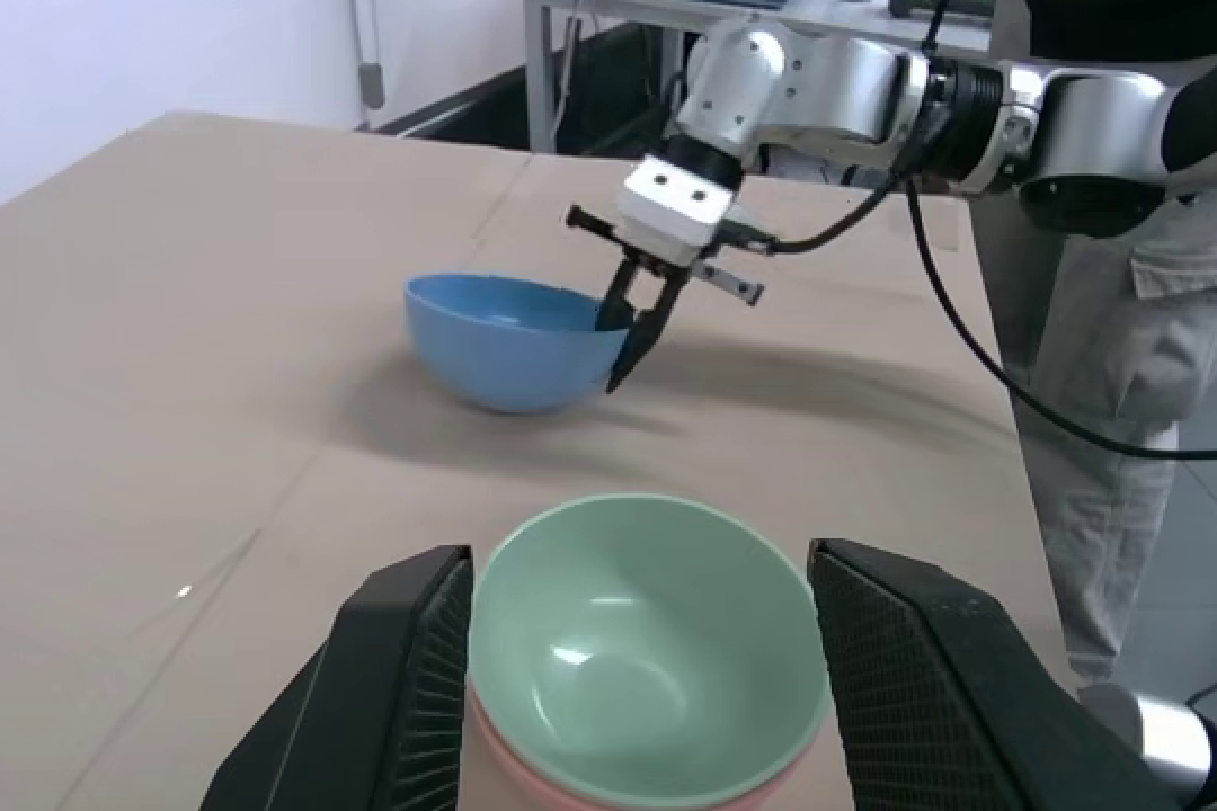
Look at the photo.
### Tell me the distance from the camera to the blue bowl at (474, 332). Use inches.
around 18.3 inches

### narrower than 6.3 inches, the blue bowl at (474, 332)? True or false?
true

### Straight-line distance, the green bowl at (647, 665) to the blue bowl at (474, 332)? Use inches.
around 7.8 inches

